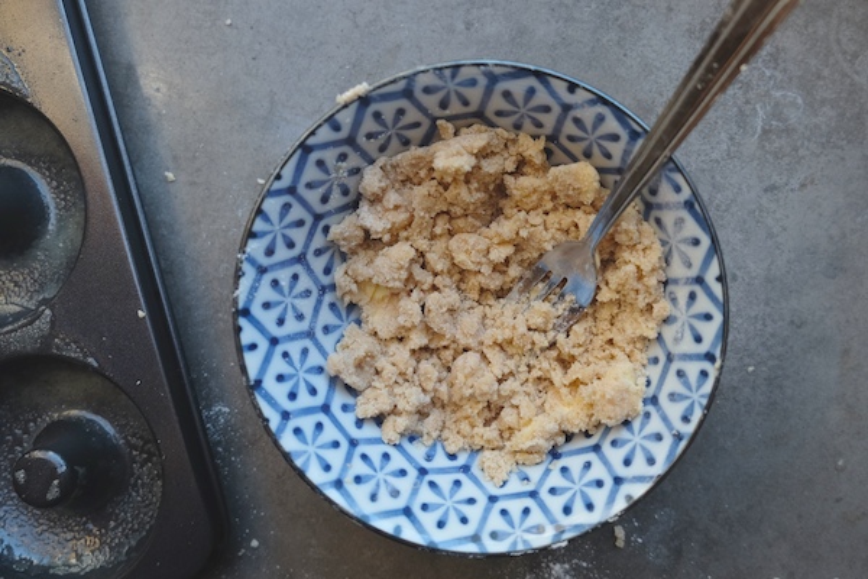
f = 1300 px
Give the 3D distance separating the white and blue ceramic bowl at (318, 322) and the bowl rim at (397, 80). 8.3 cm
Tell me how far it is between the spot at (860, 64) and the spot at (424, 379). 18.8 cm
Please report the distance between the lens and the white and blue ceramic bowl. 42.5 cm
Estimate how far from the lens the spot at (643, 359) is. 41.5 cm
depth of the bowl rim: 40.3 cm
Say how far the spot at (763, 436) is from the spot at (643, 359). 6.5 cm
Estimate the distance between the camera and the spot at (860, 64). 44.9 cm
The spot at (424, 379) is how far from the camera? 41.9 cm
